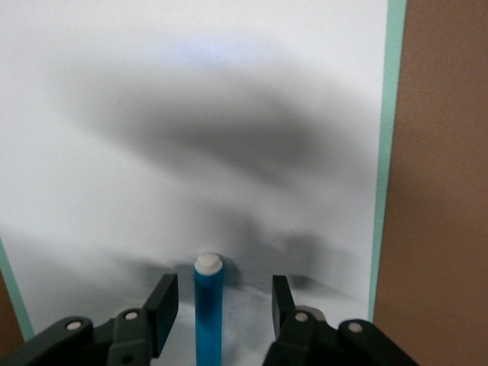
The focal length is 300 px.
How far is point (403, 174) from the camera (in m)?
0.150
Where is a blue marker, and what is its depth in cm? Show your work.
Pixel: (208, 319)
Opposite edges: (195, 309), (222, 309)
Apparent size = 222 − 195 = 27 px
Physical size ≈ 1.5 cm
Depth = focal length × physical size / apparent size = 300 × 1.5 / 27 = 16.7 cm
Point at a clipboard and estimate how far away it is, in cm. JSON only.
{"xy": [229, 113], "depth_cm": 14.3}
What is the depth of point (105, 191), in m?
0.158
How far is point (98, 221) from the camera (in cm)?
16.3
